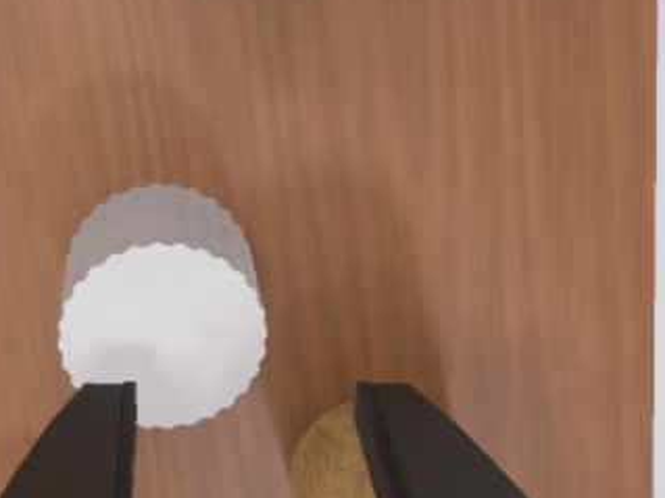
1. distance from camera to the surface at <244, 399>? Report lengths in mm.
231 millimeters.
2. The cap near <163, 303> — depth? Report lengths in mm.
189 millimeters.
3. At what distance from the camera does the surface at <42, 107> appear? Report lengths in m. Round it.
0.20 meters.
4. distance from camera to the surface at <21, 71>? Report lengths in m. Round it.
0.20 meters.
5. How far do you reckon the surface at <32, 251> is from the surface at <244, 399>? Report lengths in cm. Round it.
5 centimeters.
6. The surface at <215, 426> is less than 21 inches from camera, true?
Yes.
